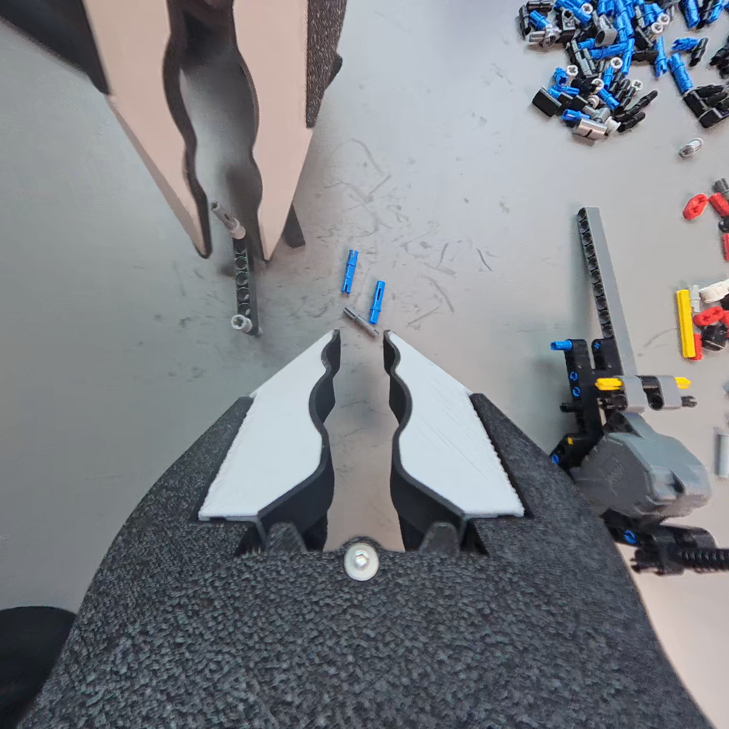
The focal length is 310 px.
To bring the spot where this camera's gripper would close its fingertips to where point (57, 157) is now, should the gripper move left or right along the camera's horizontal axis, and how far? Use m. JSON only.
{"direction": "left", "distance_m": 0.171}

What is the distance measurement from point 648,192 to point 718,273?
0.064 metres

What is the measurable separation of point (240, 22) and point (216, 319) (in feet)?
0.388

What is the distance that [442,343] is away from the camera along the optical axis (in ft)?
0.568

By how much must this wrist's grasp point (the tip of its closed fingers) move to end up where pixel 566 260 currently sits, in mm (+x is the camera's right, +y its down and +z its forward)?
(120, -47, 29)

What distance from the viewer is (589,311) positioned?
17.9 cm

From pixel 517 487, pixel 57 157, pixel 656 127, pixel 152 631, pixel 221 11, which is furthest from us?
pixel 656 127

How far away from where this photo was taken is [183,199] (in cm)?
13.4

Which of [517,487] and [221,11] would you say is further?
[221,11]

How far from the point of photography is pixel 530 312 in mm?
177

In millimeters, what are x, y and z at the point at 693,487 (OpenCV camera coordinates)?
(122, 46, 113)

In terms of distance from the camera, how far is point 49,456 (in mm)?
156

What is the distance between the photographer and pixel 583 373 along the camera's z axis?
15.5cm

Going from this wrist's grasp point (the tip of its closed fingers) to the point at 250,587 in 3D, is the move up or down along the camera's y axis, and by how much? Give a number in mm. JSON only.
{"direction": "down", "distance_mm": 50}

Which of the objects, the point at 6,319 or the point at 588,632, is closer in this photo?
the point at 588,632

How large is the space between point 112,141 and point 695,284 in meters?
0.350

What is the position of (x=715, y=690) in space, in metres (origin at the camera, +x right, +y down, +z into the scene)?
(0.186, 0.173, 0.162)

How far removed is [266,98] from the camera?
0.386 ft

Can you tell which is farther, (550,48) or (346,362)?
(550,48)

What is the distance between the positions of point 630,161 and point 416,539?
0.848 ft

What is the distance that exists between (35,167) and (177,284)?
0.102 meters

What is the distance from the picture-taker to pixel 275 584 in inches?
1.92

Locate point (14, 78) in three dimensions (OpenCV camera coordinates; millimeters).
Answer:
(-198, -162, 173)

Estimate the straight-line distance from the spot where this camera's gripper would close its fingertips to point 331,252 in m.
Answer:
0.058

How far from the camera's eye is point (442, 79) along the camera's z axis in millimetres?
188

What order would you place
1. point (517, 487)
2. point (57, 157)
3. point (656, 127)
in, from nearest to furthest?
1. point (517, 487)
2. point (57, 157)
3. point (656, 127)
